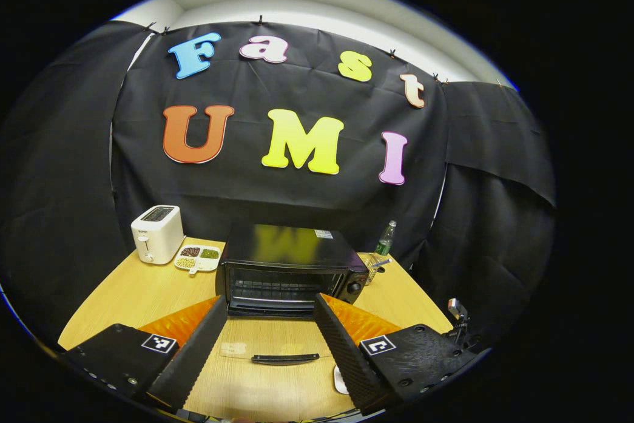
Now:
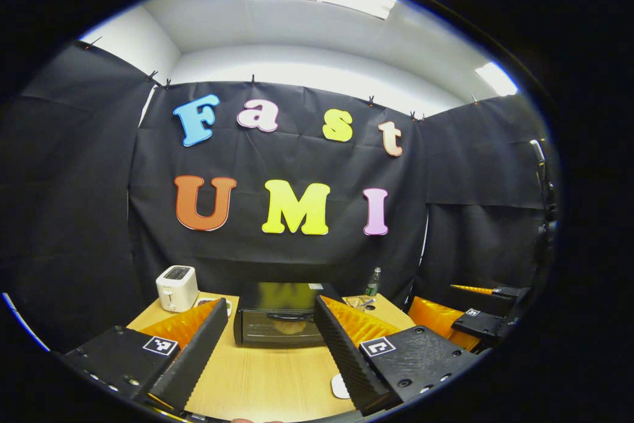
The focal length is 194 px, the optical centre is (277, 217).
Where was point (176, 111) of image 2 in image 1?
[171, 50]
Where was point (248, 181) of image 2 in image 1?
[248, 109]
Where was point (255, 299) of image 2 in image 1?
[248, 247]
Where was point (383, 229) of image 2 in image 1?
[400, 179]
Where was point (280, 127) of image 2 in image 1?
[289, 59]
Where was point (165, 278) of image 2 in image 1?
[143, 221]
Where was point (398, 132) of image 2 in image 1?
[420, 86]
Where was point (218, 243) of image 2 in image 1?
[209, 178]
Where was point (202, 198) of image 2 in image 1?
[193, 127]
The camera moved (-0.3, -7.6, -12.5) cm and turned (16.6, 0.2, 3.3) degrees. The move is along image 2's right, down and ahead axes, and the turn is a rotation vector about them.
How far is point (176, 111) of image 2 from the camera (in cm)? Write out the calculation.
In image 1: (171, 50)
Lens distortion: too large to triangulate
Depth: about 80.5 cm
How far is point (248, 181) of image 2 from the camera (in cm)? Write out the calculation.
In image 1: (248, 109)
Lens distortion: too large to triangulate
Depth: about 88.8 cm
